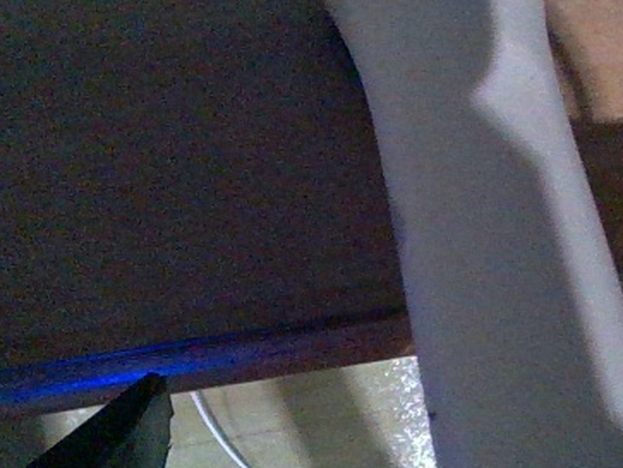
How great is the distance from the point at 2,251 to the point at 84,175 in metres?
0.02

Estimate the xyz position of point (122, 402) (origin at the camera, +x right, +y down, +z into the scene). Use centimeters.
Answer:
(-2.5, 2.3, 9.5)

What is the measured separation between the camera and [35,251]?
0.15m

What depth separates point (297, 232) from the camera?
0.14m

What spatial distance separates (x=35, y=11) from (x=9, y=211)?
0.04 m

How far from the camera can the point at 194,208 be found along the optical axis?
146 millimetres

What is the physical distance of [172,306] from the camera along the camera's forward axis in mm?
144

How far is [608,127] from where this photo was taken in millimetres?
140

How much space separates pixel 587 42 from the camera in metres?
0.14

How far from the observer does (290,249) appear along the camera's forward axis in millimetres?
141

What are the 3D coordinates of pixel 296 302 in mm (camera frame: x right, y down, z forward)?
(-3, 14, 139)

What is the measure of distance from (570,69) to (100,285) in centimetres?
10.9

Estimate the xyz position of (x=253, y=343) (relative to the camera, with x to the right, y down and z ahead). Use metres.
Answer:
(-0.011, 0.022, 0.140)

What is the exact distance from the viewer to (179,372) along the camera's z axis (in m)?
0.14

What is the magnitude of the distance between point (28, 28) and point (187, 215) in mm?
56

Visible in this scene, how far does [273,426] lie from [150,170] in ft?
1.70

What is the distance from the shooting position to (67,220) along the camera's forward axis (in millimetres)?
150
